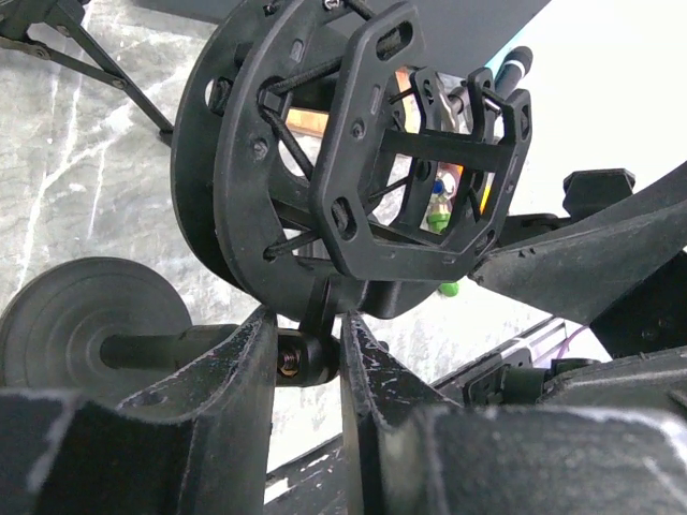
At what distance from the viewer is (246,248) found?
0.121 m

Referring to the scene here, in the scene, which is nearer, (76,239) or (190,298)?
(76,239)

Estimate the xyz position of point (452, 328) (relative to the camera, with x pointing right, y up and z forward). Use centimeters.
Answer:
(13.1, -8.6, 56.4)

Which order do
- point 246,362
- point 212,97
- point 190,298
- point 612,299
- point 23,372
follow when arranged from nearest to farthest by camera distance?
point 246,362
point 212,97
point 612,299
point 23,372
point 190,298

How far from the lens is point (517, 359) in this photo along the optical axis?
674 mm

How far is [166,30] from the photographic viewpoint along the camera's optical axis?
323mm

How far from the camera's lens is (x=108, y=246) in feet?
0.913

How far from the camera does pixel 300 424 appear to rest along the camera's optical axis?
374mm

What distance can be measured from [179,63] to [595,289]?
300mm

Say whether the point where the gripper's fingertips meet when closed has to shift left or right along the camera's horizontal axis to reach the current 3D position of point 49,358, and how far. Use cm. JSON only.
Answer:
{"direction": "left", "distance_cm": 14.4}

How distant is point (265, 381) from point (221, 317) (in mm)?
230

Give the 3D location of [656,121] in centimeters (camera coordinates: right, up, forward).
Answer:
(48.5, 21.1, 72.8)

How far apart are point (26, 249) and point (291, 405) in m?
0.218

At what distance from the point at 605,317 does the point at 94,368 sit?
26.1 cm

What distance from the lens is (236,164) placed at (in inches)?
4.34

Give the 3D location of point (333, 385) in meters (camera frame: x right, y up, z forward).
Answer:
(-0.009, -0.113, 0.406)

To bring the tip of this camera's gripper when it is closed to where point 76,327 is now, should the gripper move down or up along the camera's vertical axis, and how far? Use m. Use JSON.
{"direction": "down", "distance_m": 0.020}

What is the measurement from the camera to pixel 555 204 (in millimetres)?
837

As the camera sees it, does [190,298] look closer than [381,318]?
No

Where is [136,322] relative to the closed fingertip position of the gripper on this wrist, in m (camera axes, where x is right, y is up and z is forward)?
(-0.113, -0.020, 0.124)

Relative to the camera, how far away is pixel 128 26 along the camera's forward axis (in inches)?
11.89

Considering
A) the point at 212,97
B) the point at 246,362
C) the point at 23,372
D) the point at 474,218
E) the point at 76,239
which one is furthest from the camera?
the point at 76,239

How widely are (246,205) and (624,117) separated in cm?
82.6

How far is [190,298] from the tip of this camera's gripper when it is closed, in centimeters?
19.1

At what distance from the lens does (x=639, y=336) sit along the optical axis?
196 millimetres
